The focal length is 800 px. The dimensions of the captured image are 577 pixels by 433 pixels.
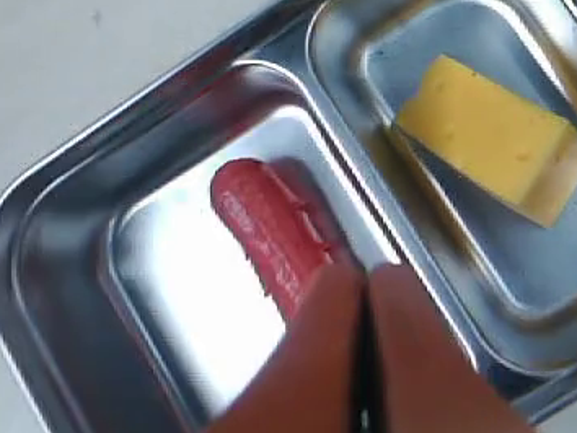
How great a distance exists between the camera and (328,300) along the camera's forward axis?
104 millimetres

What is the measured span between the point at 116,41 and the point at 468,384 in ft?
0.927

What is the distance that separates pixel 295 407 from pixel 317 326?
0.056 feet

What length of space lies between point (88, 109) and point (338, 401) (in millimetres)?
279

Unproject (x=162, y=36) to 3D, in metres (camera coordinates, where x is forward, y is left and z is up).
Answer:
(0.332, 0.052, 0.075)

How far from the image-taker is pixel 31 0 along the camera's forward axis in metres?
0.345

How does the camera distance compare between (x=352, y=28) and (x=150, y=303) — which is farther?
(x=150, y=303)

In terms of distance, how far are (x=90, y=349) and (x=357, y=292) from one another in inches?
8.83

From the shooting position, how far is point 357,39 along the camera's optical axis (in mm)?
298

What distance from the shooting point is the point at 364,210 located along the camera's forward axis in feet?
1.015

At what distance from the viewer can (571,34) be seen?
0.259 metres

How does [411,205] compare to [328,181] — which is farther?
[328,181]

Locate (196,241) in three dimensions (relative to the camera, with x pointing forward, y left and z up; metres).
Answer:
(0.327, 0.036, -0.010)

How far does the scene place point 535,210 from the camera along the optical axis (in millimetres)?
277

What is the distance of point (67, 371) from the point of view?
29.7 cm

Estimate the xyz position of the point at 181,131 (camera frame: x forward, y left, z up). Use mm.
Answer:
(300, 40, 32)

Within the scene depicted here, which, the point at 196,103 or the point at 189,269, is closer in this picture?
the point at 196,103

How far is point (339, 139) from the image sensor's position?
0.862 feet

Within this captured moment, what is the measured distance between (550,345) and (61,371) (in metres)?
0.168

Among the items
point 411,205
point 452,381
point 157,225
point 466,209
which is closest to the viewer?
point 452,381

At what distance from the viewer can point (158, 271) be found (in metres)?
0.331

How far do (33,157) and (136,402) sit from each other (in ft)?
0.361

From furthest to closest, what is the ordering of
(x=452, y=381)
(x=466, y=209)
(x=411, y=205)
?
(x=466, y=209), (x=411, y=205), (x=452, y=381)
